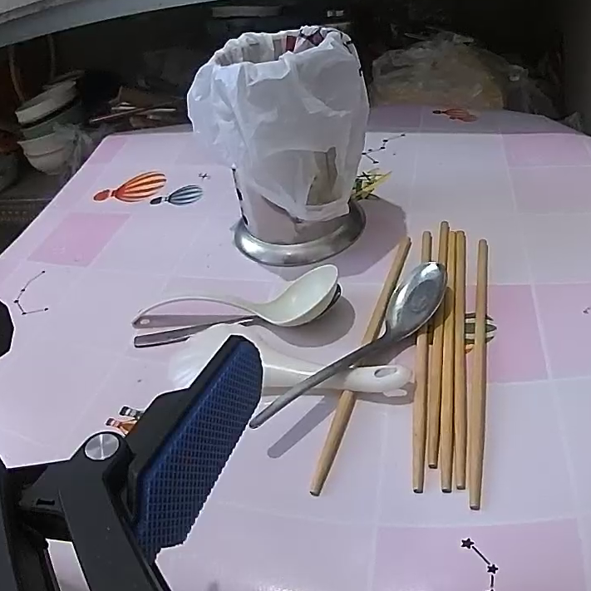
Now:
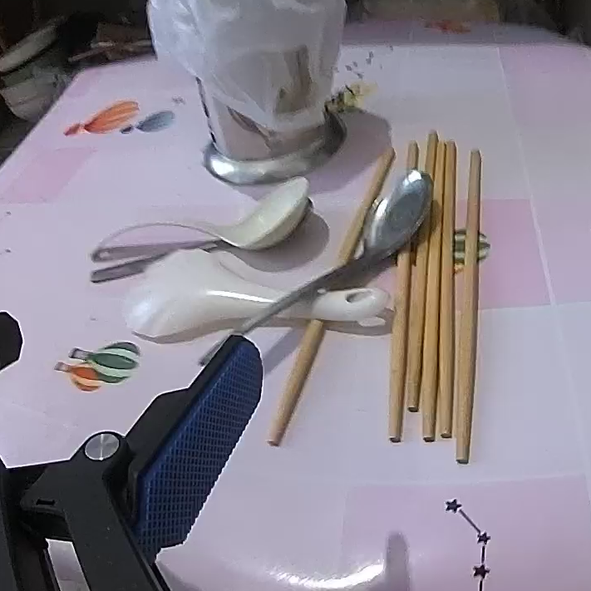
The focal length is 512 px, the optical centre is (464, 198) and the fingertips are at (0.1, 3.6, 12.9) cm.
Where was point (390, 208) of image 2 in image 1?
[409, 294]
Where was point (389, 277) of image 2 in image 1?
[409, 355]
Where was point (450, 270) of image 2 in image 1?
[462, 349]
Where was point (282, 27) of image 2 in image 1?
[314, 129]
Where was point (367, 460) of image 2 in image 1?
[393, 507]
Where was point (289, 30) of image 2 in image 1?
[320, 132]
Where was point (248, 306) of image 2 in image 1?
[288, 377]
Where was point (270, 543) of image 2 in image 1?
[307, 574]
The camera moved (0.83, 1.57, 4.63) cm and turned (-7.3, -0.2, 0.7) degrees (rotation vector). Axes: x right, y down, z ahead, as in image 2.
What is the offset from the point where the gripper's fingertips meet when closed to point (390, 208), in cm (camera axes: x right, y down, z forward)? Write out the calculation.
Same point in image 1: (409, 294)
Lens distortion: small
Corrected for the turn = (409, 294) rotated by (7.3, 0.2, -0.7) degrees = (412, 228)
Parallax in x = 412 − 390 = 22 px
Pixels from centre = 412 − 464 = -52 px
Depth = (focal length × move right − pixels from centre × move ahead) ÷ parallax = (512 × 0.83 − (-52) × 4.63) ÷ 22 = (424.96 − (-240.76)) ÷ 22 = 665.72 ÷ 22 = 30.3 cm
Right of the camera = (x − centre x) × depth ÷ focal length = (390 − 464) × 30.3 ÷ 512 = -4.4 cm
Down from the camera = (y − centre y) × depth ÷ focal length = (208 − 198) × 30.3 ÷ 512 = 0.6 cm
From the fingertips = (right, down, depth) − fingertips = (-4.4, 0.6, 30.3) − (0.1, 3.6, 12.9) = (-4.5, -3.0, 17.4) cm
Would closing now pinch that exact spot? no
